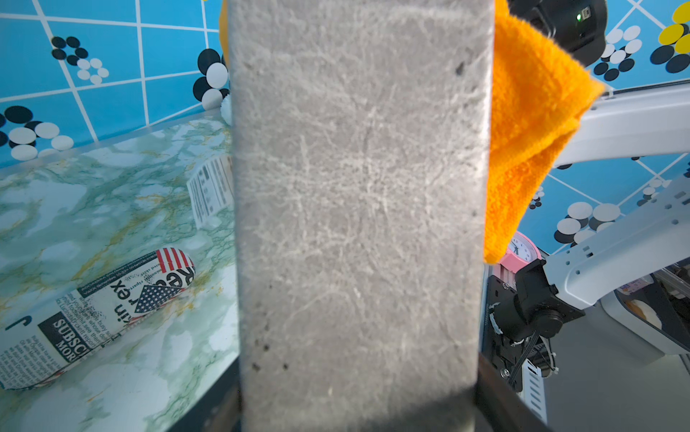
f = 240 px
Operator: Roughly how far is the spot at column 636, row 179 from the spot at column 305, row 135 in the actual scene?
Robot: Best guess: 839 millimeters.
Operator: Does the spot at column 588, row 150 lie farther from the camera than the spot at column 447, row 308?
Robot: Yes.
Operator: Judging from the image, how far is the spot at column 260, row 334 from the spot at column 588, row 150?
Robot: Just about 313 millimeters.
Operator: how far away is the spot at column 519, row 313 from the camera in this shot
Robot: It's 400 millimeters away.
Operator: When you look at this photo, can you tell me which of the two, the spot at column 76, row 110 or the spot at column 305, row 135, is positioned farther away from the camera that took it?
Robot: The farther one is the spot at column 76, row 110.
